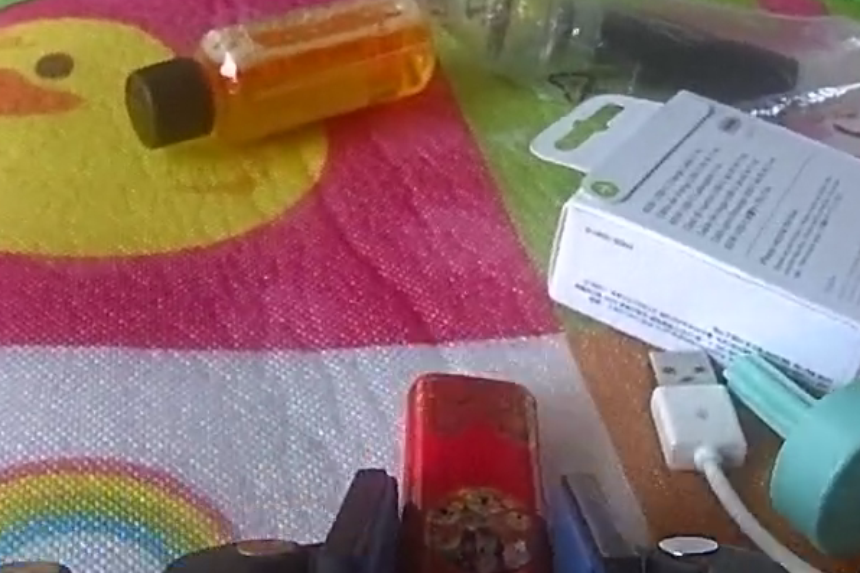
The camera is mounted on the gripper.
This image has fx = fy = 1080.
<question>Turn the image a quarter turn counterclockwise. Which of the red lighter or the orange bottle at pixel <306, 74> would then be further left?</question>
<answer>the orange bottle</answer>
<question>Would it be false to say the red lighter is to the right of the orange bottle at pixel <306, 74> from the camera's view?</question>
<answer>no</answer>
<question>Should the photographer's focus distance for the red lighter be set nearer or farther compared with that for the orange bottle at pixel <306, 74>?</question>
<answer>nearer</answer>
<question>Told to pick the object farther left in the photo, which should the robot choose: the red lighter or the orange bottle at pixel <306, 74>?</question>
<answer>the orange bottle</answer>
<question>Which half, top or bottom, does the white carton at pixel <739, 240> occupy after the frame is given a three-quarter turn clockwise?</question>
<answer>top</answer>
